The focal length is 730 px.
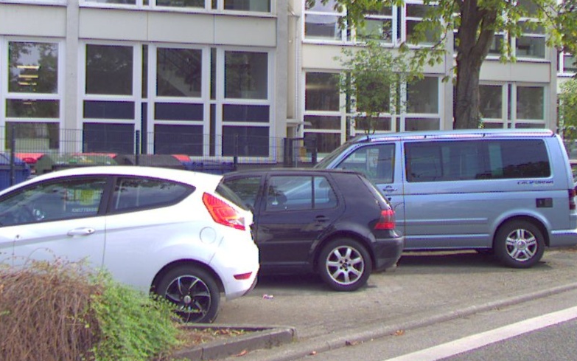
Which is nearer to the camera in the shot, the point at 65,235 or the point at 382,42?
the point at 65,235

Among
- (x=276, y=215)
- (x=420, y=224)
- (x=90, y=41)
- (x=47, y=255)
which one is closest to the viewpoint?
(x=47, y=255)

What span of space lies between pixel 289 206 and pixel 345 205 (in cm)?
154

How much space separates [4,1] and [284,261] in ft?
37.9

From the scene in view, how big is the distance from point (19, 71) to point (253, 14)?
7.36m

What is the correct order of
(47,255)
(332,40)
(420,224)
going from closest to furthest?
1. (47,255)
2. (420,224)
3. (332,40)

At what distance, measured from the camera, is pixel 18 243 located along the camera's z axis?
254 inches

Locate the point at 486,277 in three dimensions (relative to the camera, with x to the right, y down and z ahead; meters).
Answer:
(2.47, 1.18, 9.72)

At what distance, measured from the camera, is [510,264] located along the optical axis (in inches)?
434

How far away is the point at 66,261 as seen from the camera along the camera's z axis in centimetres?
644

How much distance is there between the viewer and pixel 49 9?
56.3 feet

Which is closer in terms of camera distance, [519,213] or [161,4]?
[519,213]

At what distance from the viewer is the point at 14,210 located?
674cm

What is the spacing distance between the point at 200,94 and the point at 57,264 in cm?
1251

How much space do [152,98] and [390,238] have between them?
10.8 m

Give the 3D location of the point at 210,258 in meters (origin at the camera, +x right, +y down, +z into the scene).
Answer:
(-0.70, 0.67, 6.46)

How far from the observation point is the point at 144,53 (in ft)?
66.7

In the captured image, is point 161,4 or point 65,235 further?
point 161,4

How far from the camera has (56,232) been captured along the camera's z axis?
649 centimetres

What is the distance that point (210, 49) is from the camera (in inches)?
735

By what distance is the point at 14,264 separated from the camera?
6391 mm

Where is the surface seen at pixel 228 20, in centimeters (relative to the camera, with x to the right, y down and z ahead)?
(-158, -396, 1870)

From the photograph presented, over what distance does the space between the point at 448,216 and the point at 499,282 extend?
1.84m
